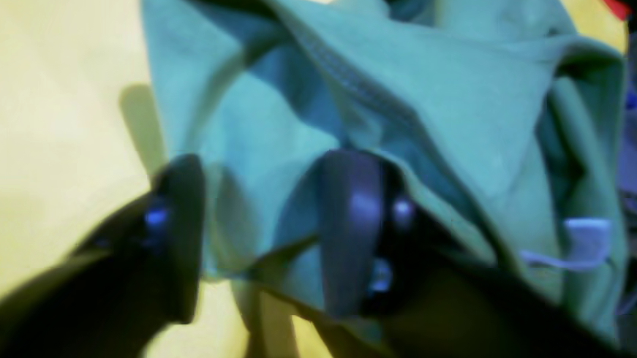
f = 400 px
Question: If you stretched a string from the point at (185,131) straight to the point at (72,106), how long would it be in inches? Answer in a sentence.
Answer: Measured point to point, the point at (185,131) and the point at (72,106) are 2.1 in apart.

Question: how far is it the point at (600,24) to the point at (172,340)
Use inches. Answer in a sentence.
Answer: As the crow flies, the point at (600,24) to the point at (172,340) is 21.1 in.

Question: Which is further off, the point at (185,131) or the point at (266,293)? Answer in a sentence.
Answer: Between the point at (185,131) and the point at (266,293), the object deeper in the scene is the point at (266,293).

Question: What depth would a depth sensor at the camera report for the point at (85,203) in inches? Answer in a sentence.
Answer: Along the camera's viewing axis, the point at (85,203) is 5.1 in out.

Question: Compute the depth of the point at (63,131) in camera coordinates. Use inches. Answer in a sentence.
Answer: The estimated depth of the point at (63,131) from the camera is 5.3 in.

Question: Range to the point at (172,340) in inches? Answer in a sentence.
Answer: From the viewpoint of this photo, the point at (172,340) is 5.0 in away.

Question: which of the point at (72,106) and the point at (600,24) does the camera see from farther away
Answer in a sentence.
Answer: Between the point at (72,106) and the point at (600,24), the one lying at greater depth is the point at (600,24).

